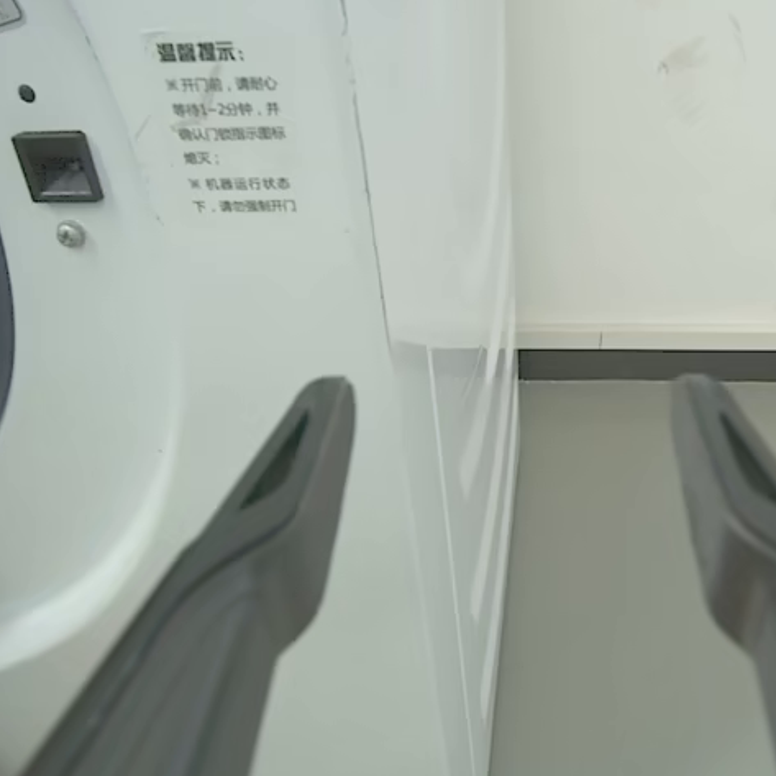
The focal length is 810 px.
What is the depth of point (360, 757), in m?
0.38
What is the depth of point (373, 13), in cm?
21.4
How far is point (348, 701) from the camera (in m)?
0.35
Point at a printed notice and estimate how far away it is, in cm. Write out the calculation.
Position in the image: (223, 112)
Edges: (214, 37), (237, 224)
Size in pixels = √((237 − 214)² + (224 − 37)²) = 188 px
True size ≈ 4.9 cm
Depth = focal length × true size ÷ size in pixels = 810 × 4.9 ÷ 188 = 21.1 cm
